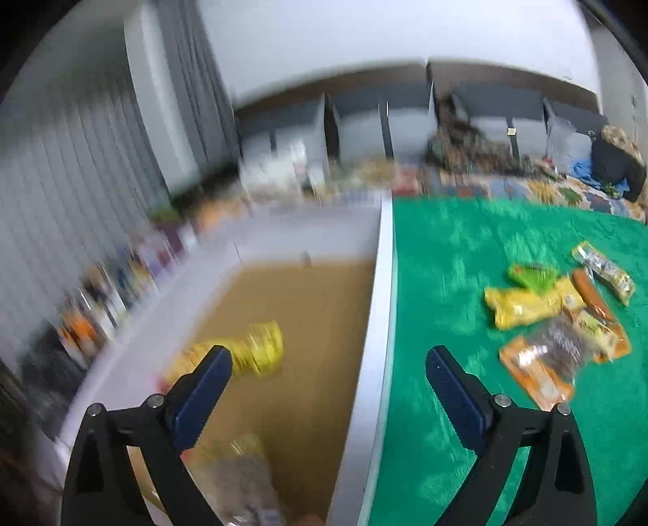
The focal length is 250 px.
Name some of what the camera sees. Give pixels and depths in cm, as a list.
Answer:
- yellow foil pouch [526, 306]: 23.4 cm
- small green packet [533, 275]: 26.8 cm
- brown floor [324, 330]: 30.0 cm
- blurred greyish packet [239, 480]: 16.5 cm
- crumpled yellow foil packet [259, 350]: 26.9 cm

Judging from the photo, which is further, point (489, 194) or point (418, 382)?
point (489, 194)

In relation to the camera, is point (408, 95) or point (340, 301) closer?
point (340, 301)

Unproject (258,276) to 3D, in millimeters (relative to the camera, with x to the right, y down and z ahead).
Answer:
(-120, -3, 419)

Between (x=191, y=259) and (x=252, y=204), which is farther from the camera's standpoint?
(x=252, y=204)

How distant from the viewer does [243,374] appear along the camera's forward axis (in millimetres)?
268

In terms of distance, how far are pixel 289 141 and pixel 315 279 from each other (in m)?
1.149

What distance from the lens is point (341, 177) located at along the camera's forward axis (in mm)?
1034

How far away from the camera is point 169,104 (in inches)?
42.79

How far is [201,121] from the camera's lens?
129.6 centimetres

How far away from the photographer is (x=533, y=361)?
7.68 inches

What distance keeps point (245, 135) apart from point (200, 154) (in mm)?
368

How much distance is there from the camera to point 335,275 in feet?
1.242

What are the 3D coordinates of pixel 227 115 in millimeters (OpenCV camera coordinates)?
(-721, -1166, 1395)

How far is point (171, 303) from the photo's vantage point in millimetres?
317

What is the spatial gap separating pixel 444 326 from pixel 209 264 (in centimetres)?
37.9

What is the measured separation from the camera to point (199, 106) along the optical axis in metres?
1.233

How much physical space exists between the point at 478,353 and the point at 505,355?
3.3 cm
